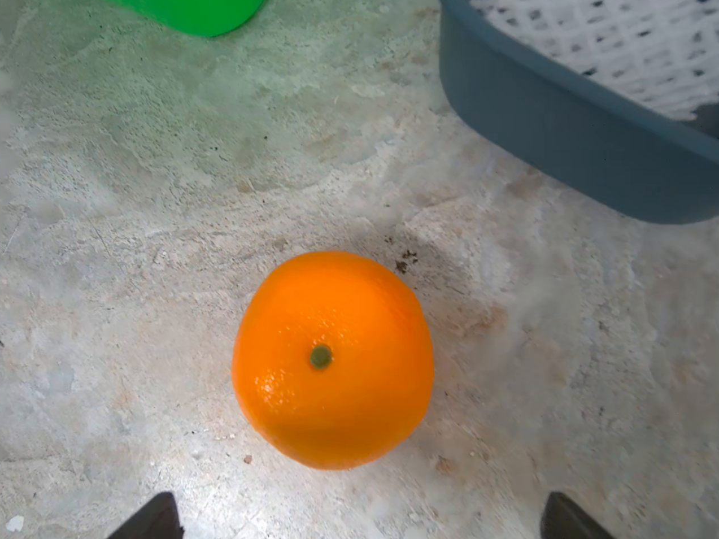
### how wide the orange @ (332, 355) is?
7.1 centimeters

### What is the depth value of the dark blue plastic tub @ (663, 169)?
12.8 centimeters

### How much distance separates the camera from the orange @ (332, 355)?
12.3 centimeters

